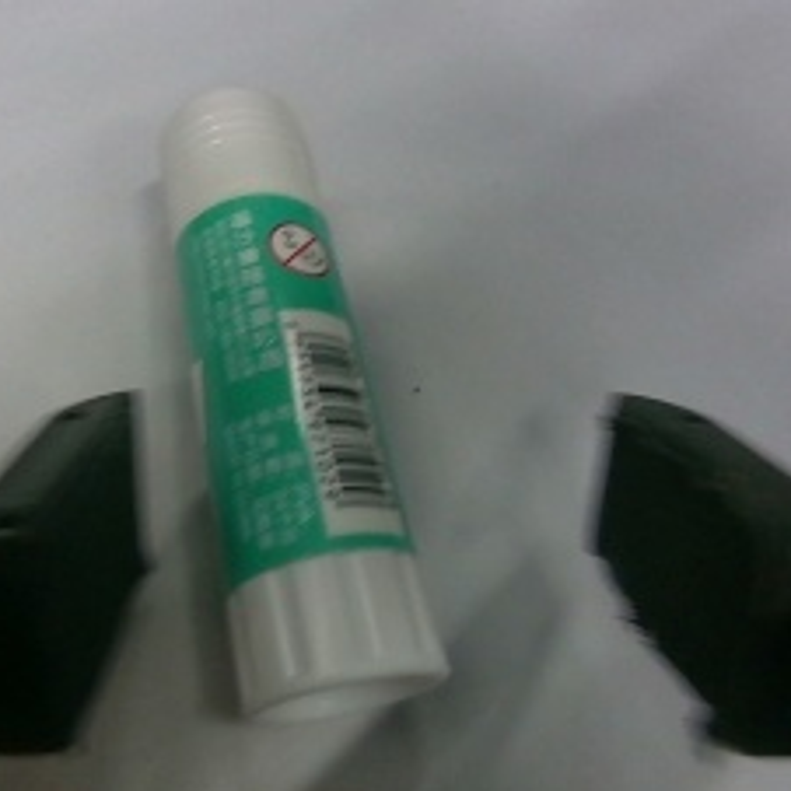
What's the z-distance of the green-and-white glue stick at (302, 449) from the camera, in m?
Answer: Depth: 0.094 m.
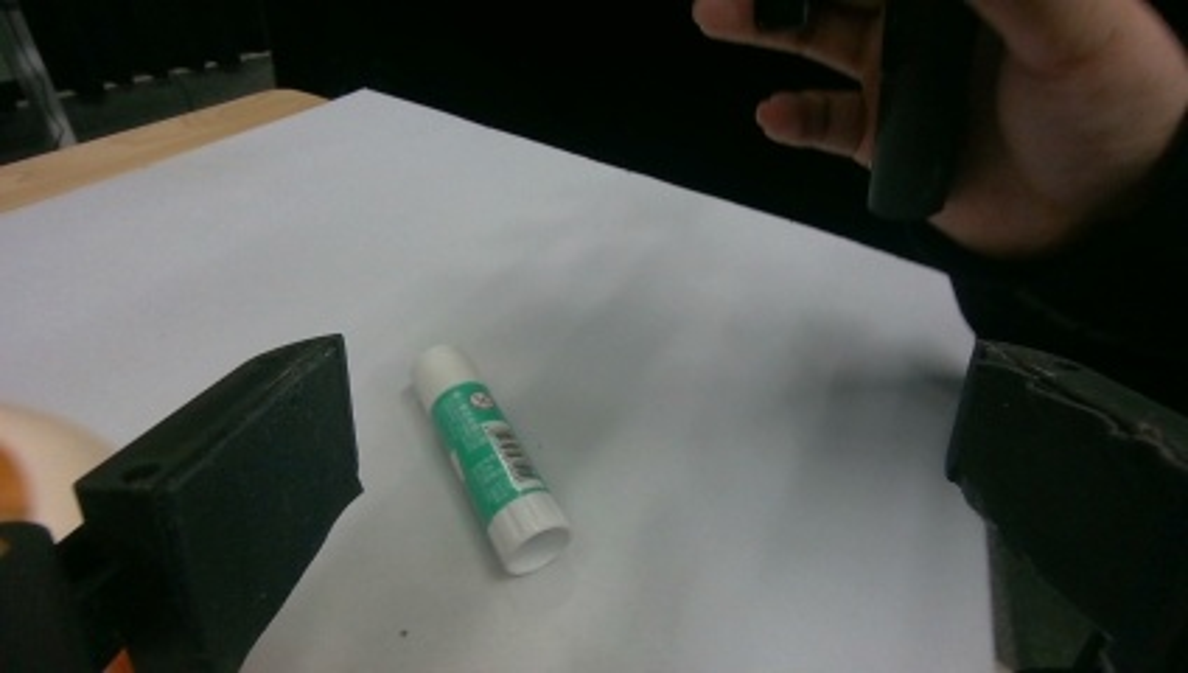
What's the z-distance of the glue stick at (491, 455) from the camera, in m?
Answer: Depth: 0.212 m.
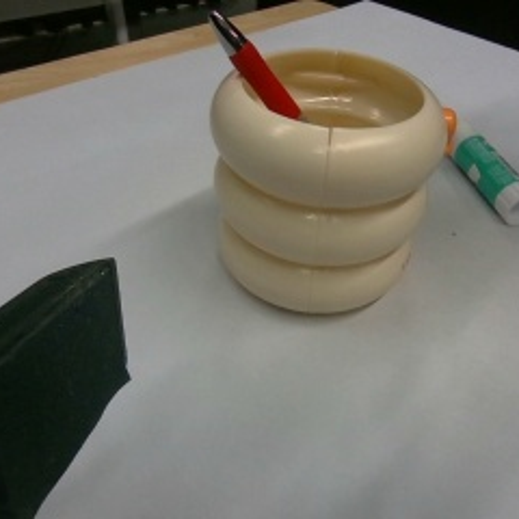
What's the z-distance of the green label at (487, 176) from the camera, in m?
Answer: Depth: 0.311 m.
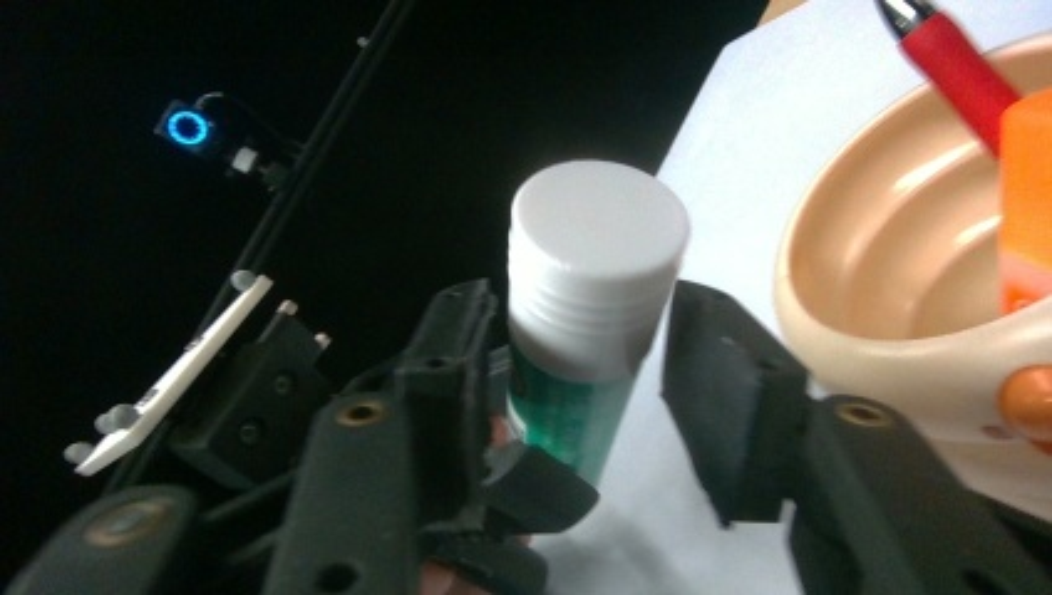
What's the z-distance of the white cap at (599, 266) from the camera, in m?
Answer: Depth: 0.072 m.
